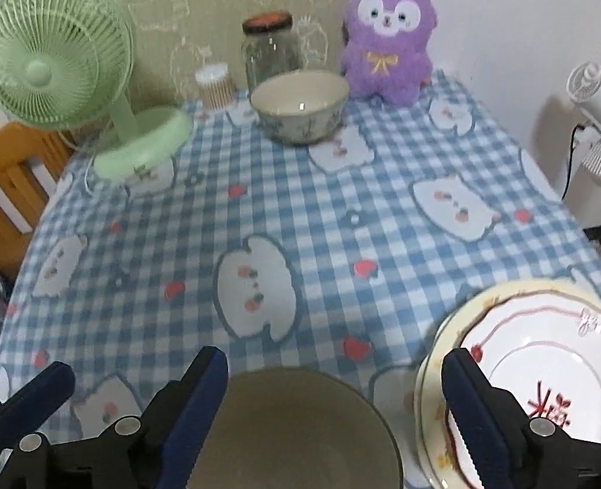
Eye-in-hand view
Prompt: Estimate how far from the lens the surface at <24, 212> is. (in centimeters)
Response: 66.6

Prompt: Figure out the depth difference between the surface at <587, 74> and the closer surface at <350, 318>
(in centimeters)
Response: 14.5

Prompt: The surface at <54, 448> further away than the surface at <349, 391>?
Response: no

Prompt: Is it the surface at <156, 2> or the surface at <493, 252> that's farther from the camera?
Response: surface at <156, 2>

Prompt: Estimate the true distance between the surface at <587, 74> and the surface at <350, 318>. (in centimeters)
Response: 61.7

